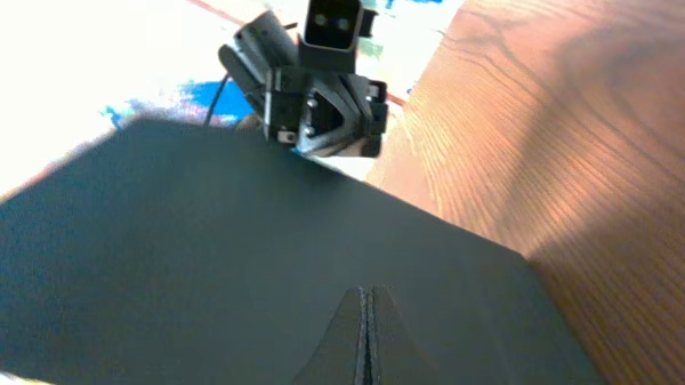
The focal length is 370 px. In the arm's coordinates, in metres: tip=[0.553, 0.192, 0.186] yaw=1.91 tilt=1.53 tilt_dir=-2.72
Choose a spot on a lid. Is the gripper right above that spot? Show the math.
Lid: pixel (206, 237)
Where the gripper would land: below the image
Offset right in the image ≈ -0.070 m
Offset up in the image ≈ 0.079 m
Image right, in the arm's axes = (cos(yaw), sin(yaw)) = (cos(1.91), sin(1.91)) = (-0.333, 0.943)
Image up, in the arm's axes = (-sin(yaw), cos(yaw)) = (-0.943, -0.333)
Move = offset right * image right + offset up * image up = -0.070 * (-0.333, 0.943) + 0.079 * (-0.943, -0.333) = (-0.051, -0.092) m
Target = tip + move = (0.553, 0.192) + (-0.051, -0.092) = (0.502, 0.100) m
Length of the move = sqrt((-0.051)^2 + (-0.092)^2) = 0.105 m
Lined up (within 0.02 m)? 0.105 >= 0.02, so no
